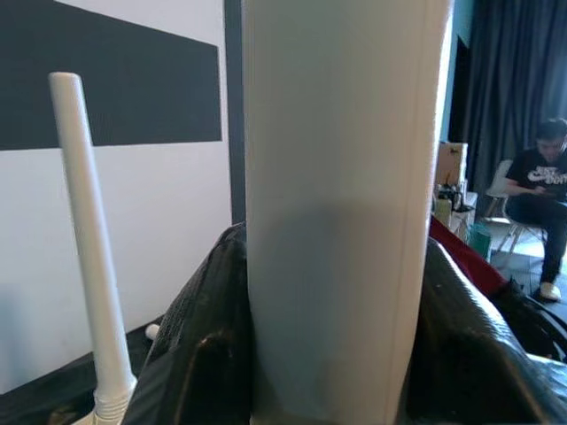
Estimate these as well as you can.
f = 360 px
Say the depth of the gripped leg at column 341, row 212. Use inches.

Roughly 2.1 inches.

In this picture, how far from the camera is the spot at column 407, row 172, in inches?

Roughly 2.2 inches.

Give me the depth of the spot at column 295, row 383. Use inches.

Roughly 2.4 inches.

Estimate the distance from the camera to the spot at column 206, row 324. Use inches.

Roughly 2.2 inches.

